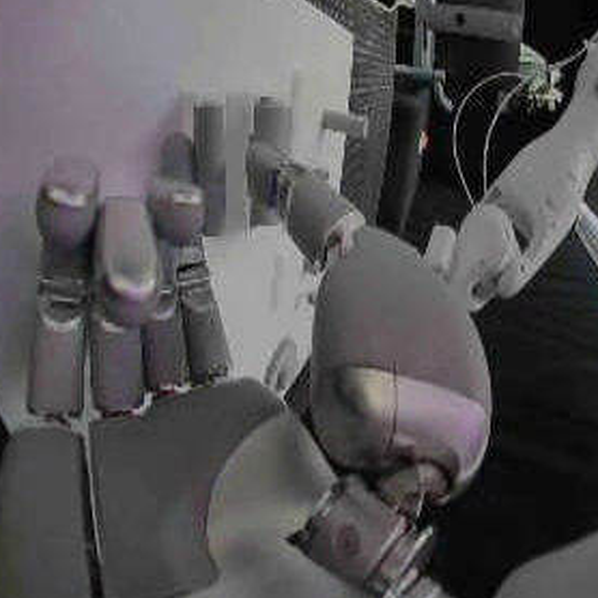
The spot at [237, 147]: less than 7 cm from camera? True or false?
false

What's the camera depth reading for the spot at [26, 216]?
6.8 cm

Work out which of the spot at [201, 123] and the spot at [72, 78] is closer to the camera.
the spot at [72, 78]

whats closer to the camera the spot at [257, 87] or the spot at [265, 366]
the spot at [257, 87]

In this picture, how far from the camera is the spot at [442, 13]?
71.9 cm

